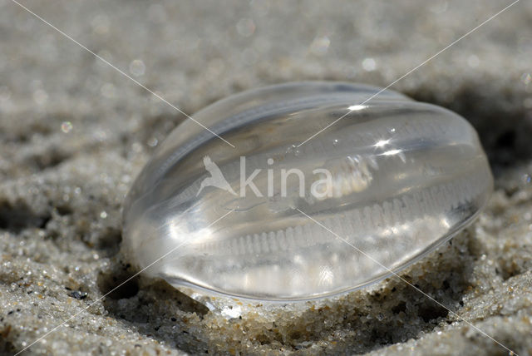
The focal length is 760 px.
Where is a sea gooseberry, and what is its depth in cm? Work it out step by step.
Position in the image: (304, 192)
Opposite edges: (125, 222), (486, 160)
Span in pixels = sqrt((486 - 125)^2 + (222 - 160)^2) = 366 px
Physical span ≈ 1.9 cm
Depth = focal length * physical span / span in pixels = 760 * 1.9 / 366 = 3.9 cm
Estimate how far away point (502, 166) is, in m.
0.051
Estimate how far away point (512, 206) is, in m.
0.048
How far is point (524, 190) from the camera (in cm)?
4.9
